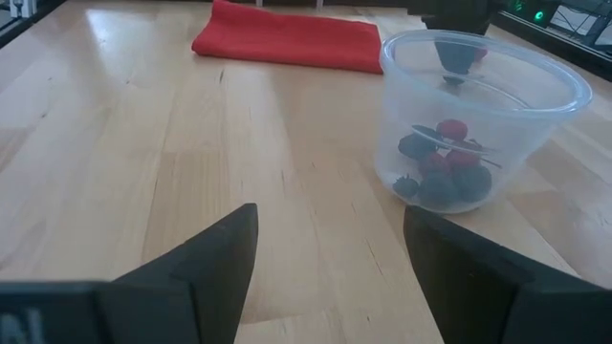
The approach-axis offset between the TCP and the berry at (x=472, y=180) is 74 millimetres.
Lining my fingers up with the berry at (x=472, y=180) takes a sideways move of 88 millimetres right.
